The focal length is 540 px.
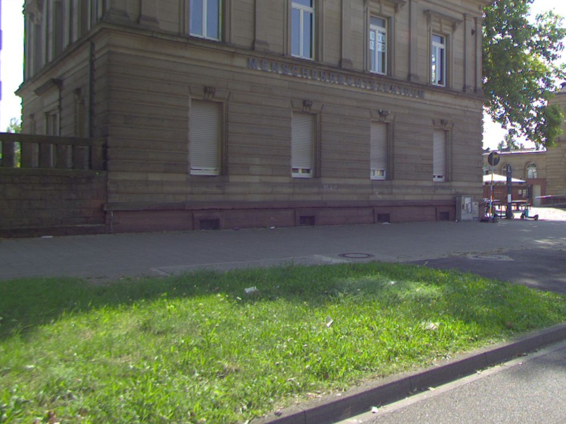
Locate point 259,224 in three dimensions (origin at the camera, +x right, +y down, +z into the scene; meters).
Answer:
(-0.69, 0.35, 16.86)

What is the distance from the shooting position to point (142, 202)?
15.0 m

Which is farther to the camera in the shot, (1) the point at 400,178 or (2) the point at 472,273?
(1) the point at 400,178

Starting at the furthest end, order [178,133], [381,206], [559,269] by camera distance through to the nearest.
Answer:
[381,206]
[178,133]
[559,269]

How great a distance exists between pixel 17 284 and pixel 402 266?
5510 millimetres

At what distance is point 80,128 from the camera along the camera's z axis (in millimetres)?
17399

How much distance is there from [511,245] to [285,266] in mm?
7174

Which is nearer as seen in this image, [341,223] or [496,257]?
[496,257]

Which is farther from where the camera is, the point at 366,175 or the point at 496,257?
the point at 366,175

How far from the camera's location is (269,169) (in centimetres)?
1711

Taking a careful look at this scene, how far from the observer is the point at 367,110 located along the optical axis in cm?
1919

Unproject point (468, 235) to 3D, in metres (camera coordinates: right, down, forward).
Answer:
(5.37, 0.68, 15.15)

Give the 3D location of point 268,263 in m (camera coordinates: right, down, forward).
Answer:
(-0.22, 0.79, 8.83)

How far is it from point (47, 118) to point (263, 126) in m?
8.61

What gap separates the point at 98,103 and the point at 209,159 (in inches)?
129

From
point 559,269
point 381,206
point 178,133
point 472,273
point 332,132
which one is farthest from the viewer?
point 381,206

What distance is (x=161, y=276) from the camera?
307 inches

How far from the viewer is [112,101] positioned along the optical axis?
1455 cm

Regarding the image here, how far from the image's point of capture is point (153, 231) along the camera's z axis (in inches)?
586

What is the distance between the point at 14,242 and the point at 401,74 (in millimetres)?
14082

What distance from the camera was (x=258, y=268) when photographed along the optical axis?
832 centimetres

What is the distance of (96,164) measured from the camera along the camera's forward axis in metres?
14.5

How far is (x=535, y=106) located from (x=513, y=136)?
2.18 meters
